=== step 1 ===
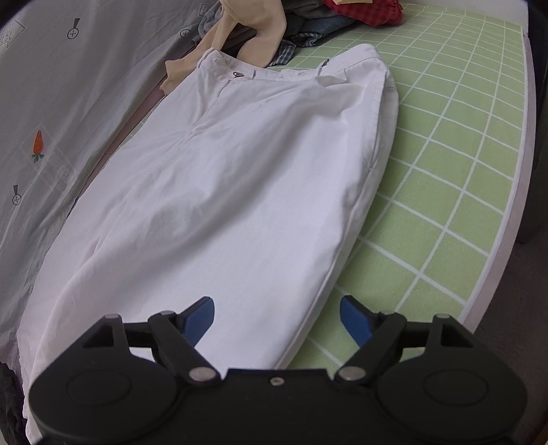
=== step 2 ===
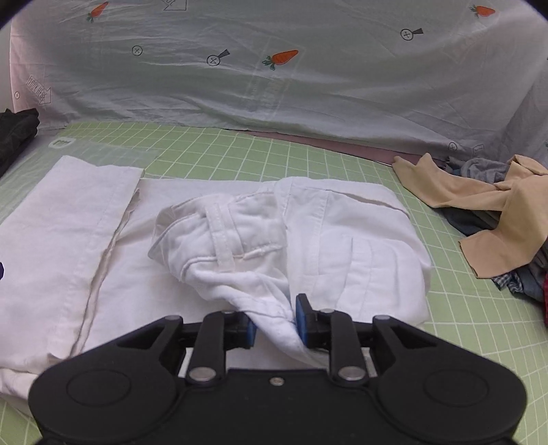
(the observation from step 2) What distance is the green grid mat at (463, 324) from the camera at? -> 245 millimetres
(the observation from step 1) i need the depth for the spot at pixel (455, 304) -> 130 millimetres
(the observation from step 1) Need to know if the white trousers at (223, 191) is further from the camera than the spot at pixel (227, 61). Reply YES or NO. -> NO
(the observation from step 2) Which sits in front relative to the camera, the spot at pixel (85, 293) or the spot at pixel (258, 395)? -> The spot at pixel (258, 395)
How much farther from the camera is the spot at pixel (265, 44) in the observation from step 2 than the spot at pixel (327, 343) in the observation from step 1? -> 246 millimetres
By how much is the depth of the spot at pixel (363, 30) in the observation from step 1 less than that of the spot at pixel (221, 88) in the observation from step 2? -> 148 millimetres
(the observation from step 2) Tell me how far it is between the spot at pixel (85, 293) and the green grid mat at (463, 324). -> 412 millimetres
